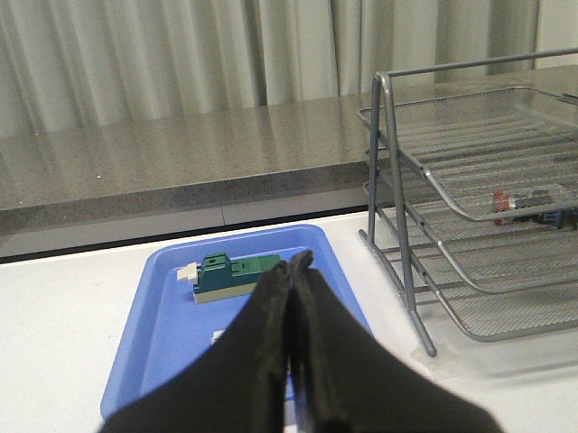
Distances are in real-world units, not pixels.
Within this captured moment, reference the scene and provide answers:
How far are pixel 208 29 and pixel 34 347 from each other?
3.037ft

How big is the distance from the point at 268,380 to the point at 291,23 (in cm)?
124.5

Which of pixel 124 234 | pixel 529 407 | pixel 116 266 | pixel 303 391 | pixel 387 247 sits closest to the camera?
pixel 303 391

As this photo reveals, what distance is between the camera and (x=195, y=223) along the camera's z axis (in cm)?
76.9

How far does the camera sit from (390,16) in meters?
1.261

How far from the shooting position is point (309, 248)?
2.195 ft

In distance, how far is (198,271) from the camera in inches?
22.38

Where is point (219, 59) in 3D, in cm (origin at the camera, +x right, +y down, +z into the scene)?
(-20.0, -38.9, 125.8)

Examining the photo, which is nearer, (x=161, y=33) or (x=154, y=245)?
(x=154, y=245)

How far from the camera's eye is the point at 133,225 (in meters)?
0.756

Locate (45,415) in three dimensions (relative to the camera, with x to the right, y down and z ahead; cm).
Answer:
(-24.1, 21.6, 44.0)

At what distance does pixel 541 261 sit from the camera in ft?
1.753

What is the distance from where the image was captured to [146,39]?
1.185m

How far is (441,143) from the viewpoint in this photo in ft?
1.897

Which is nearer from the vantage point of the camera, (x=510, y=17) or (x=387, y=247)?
(x=387, y=247)

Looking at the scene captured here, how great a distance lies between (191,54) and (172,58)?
0.068 meters

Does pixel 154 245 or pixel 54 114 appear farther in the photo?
pixel 54 114

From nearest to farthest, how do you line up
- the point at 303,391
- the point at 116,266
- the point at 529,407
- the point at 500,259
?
the point at 303,391 < the point at 529,407 < the point at 500,259 < the point at 116,266

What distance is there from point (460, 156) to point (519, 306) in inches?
7.08

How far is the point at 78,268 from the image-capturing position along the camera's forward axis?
2.317 feet

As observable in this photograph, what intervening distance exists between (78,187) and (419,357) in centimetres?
63.5

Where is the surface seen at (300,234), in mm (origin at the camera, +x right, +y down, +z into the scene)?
(16, 59, 679)

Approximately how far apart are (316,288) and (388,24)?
4.279ft
